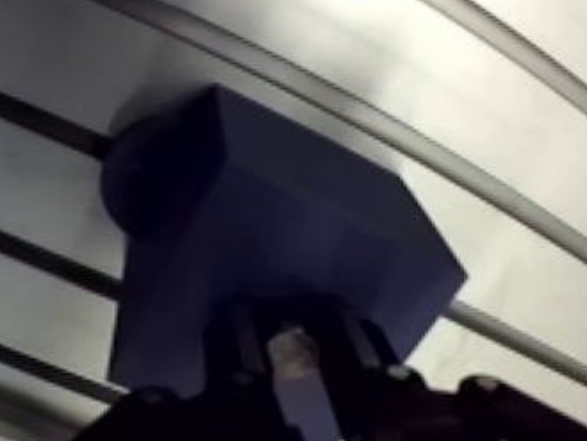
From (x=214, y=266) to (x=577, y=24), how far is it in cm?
16.0

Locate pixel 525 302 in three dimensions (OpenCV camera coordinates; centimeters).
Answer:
(9.9, 3.3, 27.8)

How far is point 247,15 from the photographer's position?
0.697ft

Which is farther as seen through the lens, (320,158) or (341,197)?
(320,158)

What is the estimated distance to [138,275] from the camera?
201mm

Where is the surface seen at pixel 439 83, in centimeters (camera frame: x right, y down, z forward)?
(5.2, -4.7, 23.1)

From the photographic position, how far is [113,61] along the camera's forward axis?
0.213 meters

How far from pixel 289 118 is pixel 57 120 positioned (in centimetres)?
7.9

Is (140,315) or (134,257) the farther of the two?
(134,257)

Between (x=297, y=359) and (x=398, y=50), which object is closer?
(x=297, y=359)

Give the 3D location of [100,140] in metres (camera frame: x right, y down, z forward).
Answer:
(-0.065, -0.028, 0.228)

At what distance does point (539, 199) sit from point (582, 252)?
0.140 feet

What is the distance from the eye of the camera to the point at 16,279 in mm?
241

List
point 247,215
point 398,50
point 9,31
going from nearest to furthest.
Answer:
point 247,215 → point 9,31 → point 398,50

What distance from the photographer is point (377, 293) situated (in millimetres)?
185

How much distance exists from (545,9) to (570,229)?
0.094 m

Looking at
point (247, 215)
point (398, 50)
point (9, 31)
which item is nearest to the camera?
point (247, 215)

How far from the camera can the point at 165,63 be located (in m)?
0.215

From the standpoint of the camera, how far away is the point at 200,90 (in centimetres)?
22.1

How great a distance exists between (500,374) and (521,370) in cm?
1.1

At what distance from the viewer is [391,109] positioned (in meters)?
0.233

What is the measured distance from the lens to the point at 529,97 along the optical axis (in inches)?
9.37

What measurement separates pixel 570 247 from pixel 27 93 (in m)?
0.222
